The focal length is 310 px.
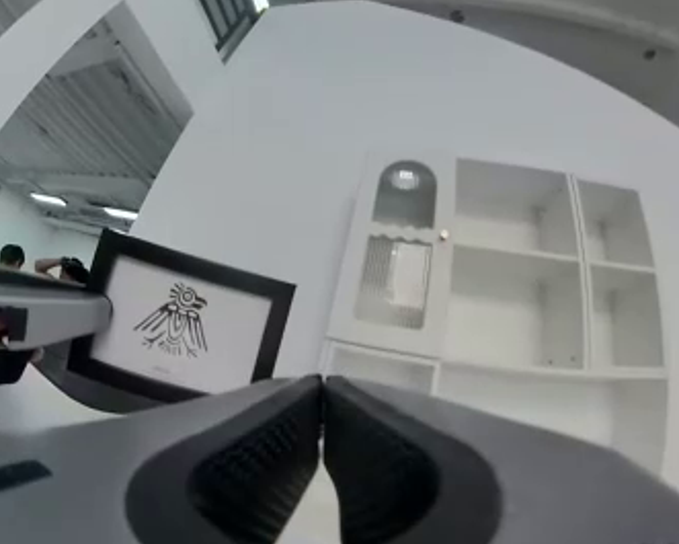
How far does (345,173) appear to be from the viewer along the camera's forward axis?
1.265 metres

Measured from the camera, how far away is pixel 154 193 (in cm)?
138.5

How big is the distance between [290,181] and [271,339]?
3.787ft

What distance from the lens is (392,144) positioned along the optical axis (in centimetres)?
128.8

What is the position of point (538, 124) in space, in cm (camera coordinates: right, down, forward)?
(97.6, -68.1, 123.5)

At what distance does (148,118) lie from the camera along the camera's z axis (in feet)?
6.232

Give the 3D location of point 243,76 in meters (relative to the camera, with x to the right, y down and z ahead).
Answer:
(-0.608, -1.208, 1.633)

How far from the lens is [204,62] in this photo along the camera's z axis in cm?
147.8

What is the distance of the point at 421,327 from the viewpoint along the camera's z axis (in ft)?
2.498

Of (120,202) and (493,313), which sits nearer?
(493,313)

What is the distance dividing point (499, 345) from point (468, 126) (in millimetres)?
975

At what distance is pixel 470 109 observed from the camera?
4.299 ft

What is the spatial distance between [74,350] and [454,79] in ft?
5.988

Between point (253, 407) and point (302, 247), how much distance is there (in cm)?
109.7

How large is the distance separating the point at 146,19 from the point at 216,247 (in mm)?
1171

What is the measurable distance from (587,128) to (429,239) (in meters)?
1.215

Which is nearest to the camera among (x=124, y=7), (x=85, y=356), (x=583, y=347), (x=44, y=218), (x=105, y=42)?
(x=85, y=356)

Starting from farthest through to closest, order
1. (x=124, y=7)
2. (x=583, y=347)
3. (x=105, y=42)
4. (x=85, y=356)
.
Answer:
(x=105, y=42)
(x=124, y=7)
(x=583, y=347)
(x=85, y=356)

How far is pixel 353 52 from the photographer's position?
1.586 meters

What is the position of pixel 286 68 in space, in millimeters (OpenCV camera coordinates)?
(-324, -1228, 1603)

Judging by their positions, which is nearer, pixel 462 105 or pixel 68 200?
pixel 462 105

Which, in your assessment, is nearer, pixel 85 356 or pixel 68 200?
pixel 85 356

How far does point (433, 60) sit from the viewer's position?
58.14 inches
